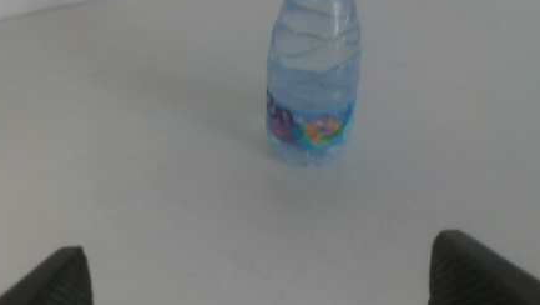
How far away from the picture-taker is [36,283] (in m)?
0.096

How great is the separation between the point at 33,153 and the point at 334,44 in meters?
0.251

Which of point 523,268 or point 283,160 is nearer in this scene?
point 523,268

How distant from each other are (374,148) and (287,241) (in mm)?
112

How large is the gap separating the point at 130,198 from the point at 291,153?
0.400 feet

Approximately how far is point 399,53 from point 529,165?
0.517 feet

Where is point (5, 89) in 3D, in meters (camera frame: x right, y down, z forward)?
(-0.232, -0.055, 0.489)

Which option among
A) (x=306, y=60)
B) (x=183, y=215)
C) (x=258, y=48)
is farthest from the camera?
(x=258, y=48)

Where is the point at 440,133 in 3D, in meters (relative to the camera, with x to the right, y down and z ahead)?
(0.136, -0.016, 0.455)

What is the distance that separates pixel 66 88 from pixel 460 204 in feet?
1.109

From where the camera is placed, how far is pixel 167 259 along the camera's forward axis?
37.3 cm

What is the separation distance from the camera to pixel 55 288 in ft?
0.316

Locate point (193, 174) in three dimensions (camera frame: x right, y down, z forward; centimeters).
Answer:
(-5.7, 1.6, 42.4)

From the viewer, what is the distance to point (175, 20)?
56.1cm

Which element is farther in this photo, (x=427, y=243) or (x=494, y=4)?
(x=494, y=4)

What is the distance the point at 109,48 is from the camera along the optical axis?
53.1 centimetres

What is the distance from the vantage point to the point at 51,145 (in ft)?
1.454

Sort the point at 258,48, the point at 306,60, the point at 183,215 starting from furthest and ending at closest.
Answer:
the point at 258,48, the point at 183,215, the point at 306,60

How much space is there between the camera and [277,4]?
1.905ft

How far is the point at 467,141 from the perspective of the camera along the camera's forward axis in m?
0.448

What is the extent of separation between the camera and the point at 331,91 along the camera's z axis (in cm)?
36.9

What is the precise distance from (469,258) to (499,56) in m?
0.465
